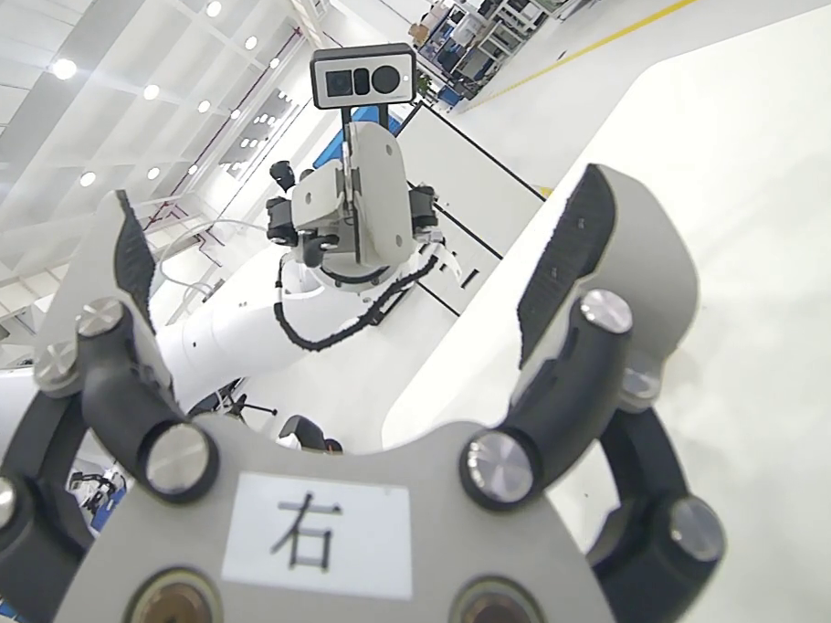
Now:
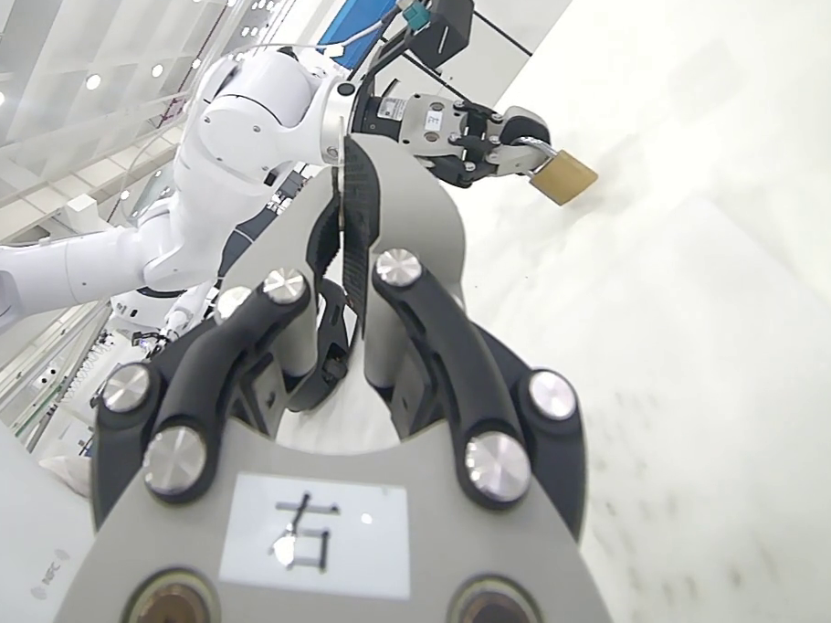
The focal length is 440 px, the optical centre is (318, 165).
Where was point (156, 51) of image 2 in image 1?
[155, 155]
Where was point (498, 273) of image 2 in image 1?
hidden
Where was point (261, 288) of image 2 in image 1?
moved
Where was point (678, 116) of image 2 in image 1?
[763, 288]
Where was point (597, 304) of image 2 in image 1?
hidden
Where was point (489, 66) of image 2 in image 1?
[486, 195]
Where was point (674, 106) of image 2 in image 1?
[754, 274]
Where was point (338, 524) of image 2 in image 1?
on the gripper
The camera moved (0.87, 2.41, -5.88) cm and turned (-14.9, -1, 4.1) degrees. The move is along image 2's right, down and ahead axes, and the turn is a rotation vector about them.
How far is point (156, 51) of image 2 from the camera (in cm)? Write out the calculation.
Match in image 1: (155, 155)
Lens distortion: small
Without the rotation = (155, 155) rotated by (14.9, 1, -4.1) degrees = (153, 50)
Shift in x = 153 − 156 = -3 px, too small to triangulate
Depth ≈ 571.2 cm
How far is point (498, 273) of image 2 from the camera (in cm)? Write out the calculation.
Match in image 1: hidden, so can't triangulate
Depth ≈ 38.6 cm
